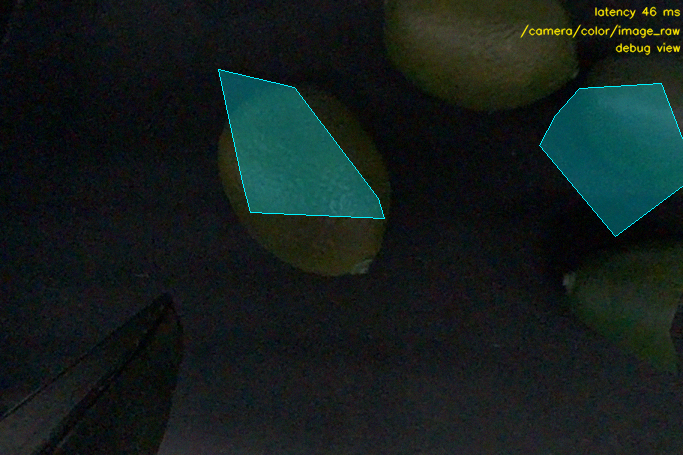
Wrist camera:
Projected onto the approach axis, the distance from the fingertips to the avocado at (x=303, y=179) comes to 11.9 centimetres.
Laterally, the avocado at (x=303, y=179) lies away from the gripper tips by 3.1 centimetres to the left.
